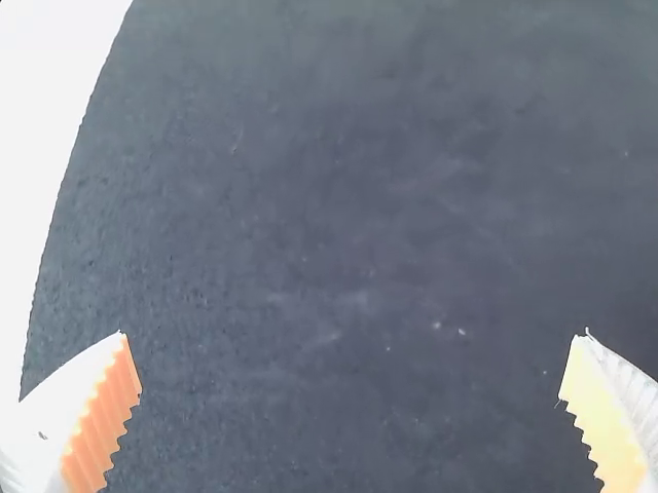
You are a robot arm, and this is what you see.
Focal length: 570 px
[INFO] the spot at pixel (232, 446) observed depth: 32 cm
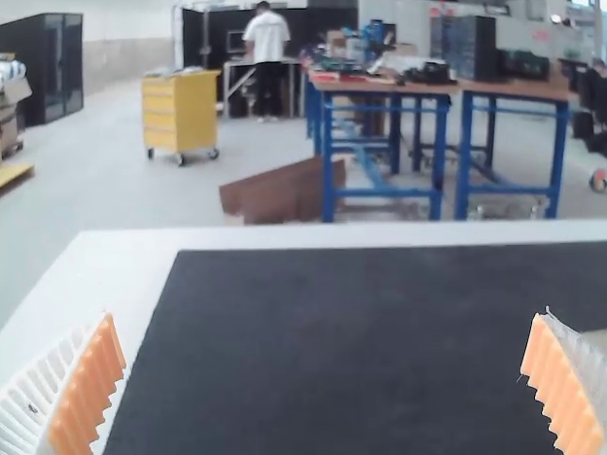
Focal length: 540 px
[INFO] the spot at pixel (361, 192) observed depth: 329 cm
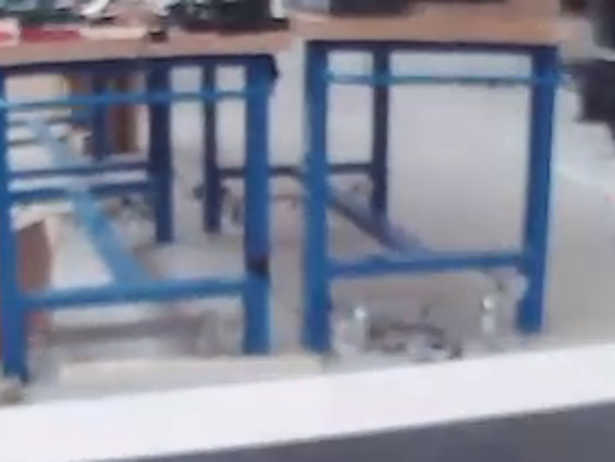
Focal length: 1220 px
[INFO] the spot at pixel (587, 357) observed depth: 122 cm
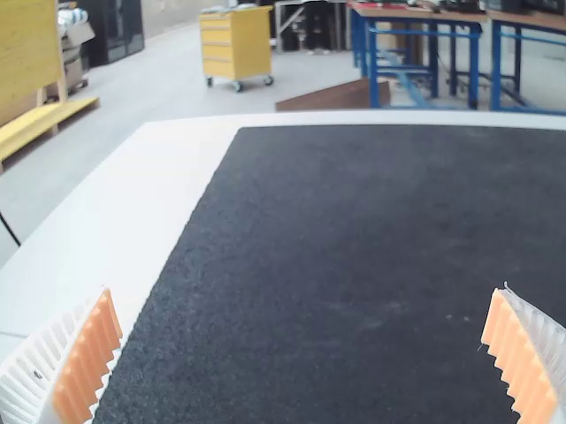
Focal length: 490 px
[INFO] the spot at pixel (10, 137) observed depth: 275 cm
